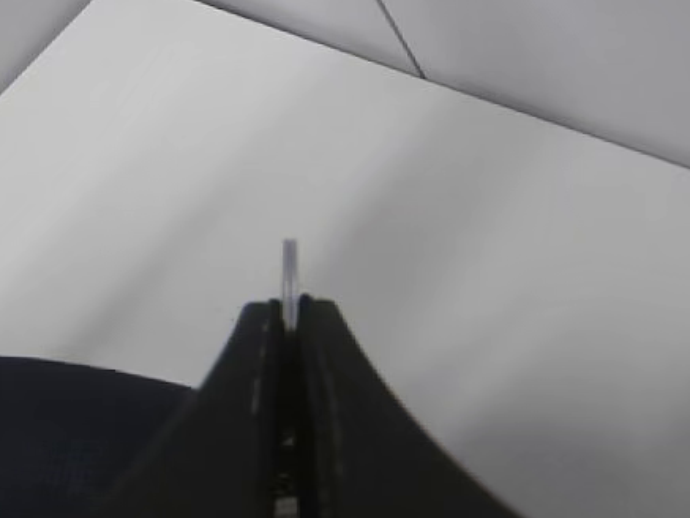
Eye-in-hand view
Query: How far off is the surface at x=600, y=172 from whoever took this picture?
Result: About 33.3 cm from the camera.
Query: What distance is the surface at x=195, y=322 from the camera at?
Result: About 41.0 cm from the camera.
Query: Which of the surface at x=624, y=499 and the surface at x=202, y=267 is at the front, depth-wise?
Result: The surface at x=624, y=499 sits closer.
